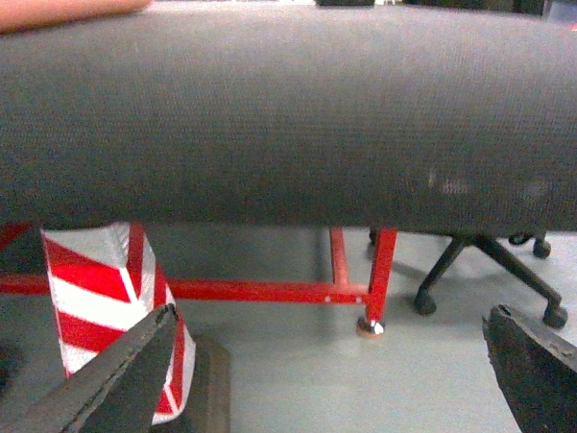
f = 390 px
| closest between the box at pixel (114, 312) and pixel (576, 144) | pixel (576, 144) |
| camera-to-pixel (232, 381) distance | 95 centimeters |
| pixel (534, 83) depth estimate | 16 centimeters |
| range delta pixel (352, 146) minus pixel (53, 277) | -44 centimeters |
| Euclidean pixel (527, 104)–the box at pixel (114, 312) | 64 centimeters |
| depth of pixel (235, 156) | 16 centimeters |
